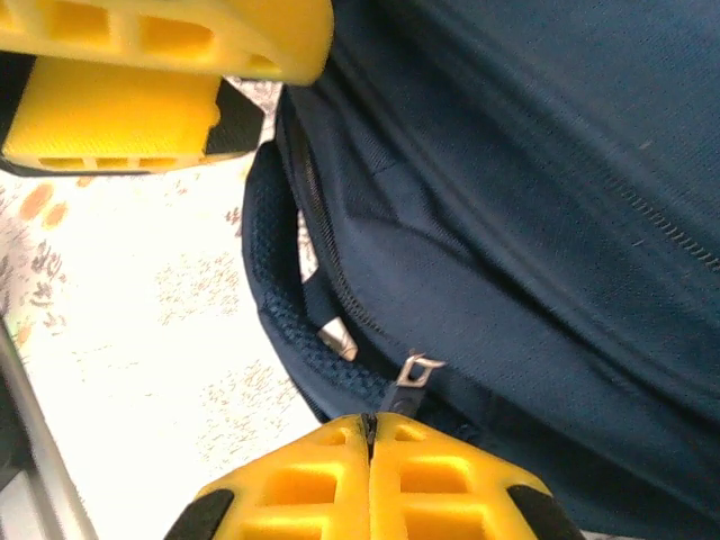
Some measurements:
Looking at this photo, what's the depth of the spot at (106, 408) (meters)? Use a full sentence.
The spot at (106, 408) appears at a camera distance of 0.246 meters.
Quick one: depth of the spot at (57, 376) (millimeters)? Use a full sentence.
The distance between the lens and the spot at (57, 376) is 271 millimeters.
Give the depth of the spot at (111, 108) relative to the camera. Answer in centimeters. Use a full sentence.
Looking through the camera, the spot at (111, 108) is about 11.4 centimeters away.
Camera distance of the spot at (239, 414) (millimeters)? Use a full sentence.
Measured from the camera, the spot at (239, 414) is 215 millimeters away.
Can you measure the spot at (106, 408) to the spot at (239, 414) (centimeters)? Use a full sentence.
The distance from the spot at (106, 408) to the spot at (239, 414) is 9.0 centimeters.
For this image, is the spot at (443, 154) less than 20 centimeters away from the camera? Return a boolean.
True
